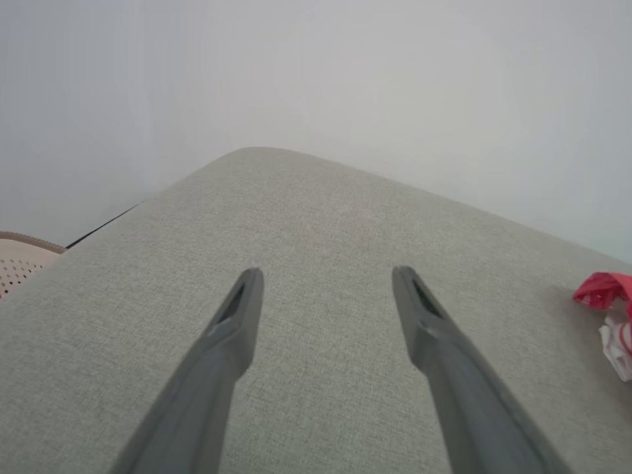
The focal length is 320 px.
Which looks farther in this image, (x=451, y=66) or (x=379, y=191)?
(x=451, y=66)

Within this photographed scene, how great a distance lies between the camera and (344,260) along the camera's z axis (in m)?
0.308

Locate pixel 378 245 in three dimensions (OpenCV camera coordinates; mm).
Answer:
(65, 9, 336)

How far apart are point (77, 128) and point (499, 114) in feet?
2.677

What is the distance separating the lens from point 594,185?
1.925 ft

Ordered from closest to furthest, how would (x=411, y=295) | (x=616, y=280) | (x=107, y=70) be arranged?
(x=411, y=295) < (x=616, y=280) < (x=107, y=70)

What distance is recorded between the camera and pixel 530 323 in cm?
27.9

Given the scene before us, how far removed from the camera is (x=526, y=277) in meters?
0.336

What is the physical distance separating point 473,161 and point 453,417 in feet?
2.168

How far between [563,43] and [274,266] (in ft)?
1.950

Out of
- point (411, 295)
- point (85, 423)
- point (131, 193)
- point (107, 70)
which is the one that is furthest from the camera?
point (131, 193)

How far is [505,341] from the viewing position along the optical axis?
258 mm

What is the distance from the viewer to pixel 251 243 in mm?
312

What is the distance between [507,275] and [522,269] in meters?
0.033

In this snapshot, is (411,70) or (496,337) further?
(411,70)

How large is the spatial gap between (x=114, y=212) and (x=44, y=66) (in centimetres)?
35.6

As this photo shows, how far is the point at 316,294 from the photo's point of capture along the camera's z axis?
10.60 inches

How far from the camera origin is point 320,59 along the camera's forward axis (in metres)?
0.626

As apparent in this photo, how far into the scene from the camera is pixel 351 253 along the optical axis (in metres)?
0.320

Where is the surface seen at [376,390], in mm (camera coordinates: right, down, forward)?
(41, 104, 212)

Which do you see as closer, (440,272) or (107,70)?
(440,272)

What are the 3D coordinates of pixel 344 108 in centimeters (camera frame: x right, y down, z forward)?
(5.7, -25.6, 65.6)

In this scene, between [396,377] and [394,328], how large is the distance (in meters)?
0.041
